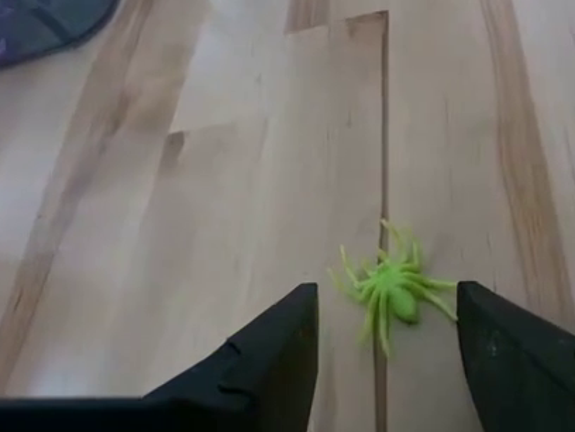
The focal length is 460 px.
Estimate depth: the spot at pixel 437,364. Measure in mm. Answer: 102 mm.
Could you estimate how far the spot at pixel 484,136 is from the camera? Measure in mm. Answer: 126 mm.
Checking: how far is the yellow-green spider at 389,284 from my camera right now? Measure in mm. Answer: 115 mm.
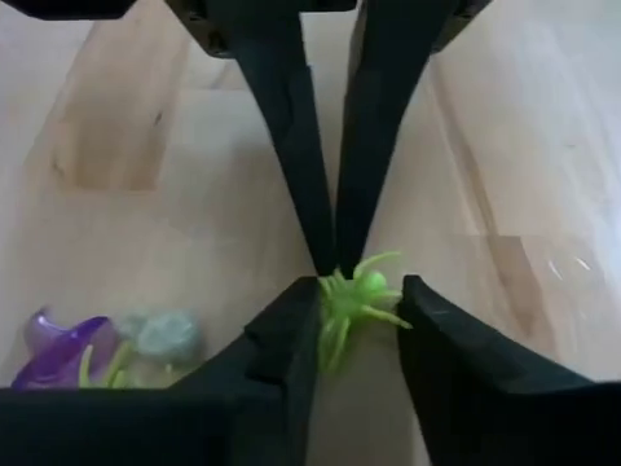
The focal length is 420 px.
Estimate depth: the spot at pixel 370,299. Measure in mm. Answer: 91 mm.
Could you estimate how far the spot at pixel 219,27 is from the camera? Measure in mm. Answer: 82 mm.
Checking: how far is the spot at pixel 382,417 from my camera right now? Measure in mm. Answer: 80 mm.
